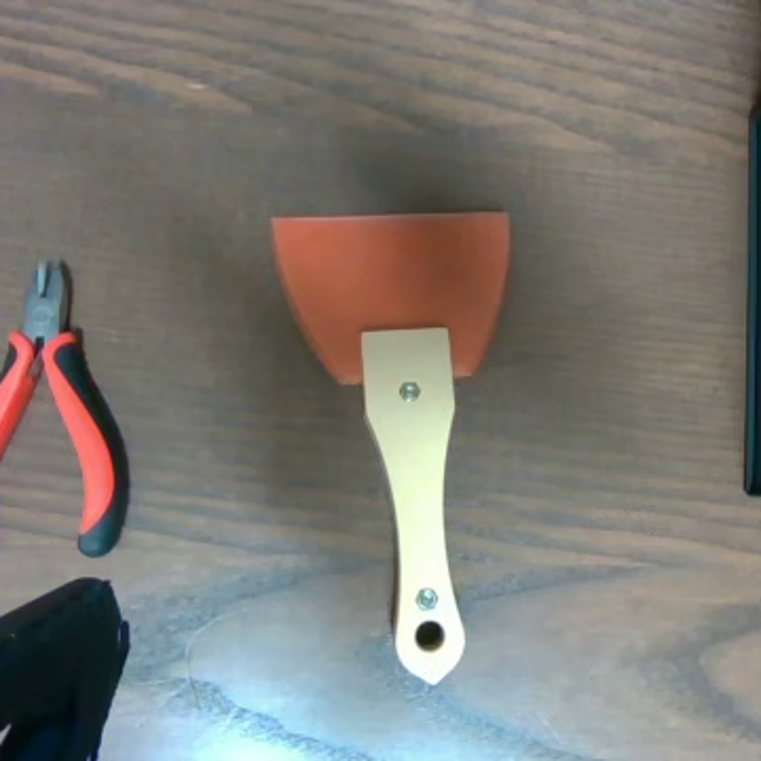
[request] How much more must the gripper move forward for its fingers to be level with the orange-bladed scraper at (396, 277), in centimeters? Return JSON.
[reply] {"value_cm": 19.3}
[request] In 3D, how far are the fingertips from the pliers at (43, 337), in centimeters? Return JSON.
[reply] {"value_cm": 22.2}
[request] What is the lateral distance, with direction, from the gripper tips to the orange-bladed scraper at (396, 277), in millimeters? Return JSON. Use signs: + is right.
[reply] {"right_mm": -25}
